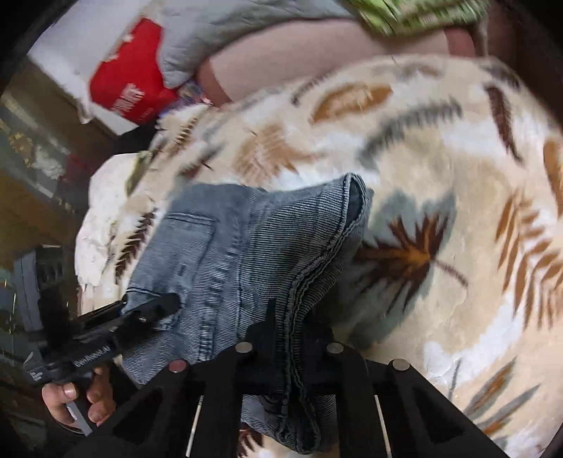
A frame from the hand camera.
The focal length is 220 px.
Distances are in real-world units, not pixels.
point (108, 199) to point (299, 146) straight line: 588 mm
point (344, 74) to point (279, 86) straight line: 180 mm
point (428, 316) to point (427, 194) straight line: 120 mm
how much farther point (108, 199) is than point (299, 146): 190 mm
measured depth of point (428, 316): 140 mm
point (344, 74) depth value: 362 mm
